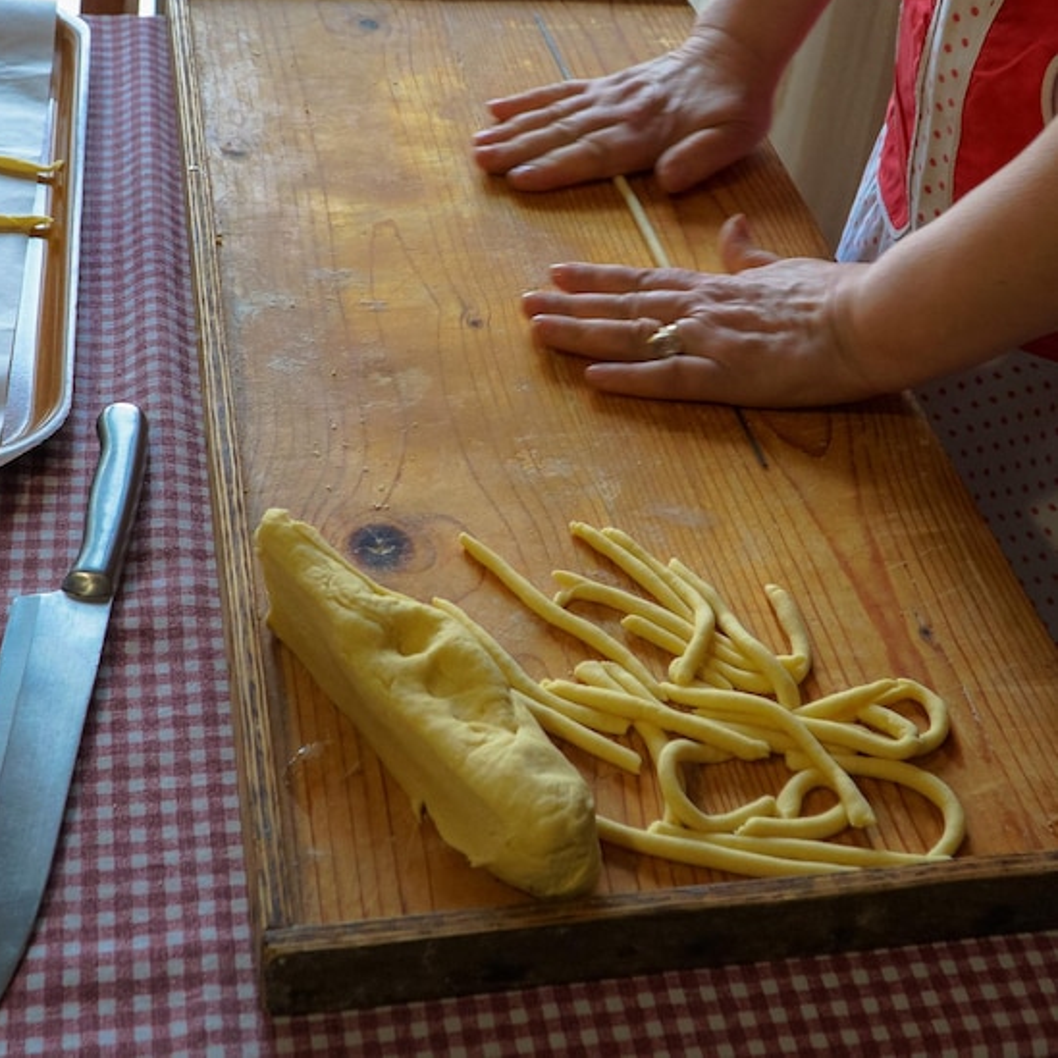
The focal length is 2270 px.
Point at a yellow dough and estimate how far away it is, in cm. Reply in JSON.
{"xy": [432, 714], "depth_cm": 92.9}
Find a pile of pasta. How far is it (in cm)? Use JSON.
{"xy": [725, 719], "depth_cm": 98.0}
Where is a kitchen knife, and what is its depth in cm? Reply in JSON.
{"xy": [37, 740], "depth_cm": 99.4}
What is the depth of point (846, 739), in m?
0.970
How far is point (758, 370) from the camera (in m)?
1.162
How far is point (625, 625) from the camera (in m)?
1.010
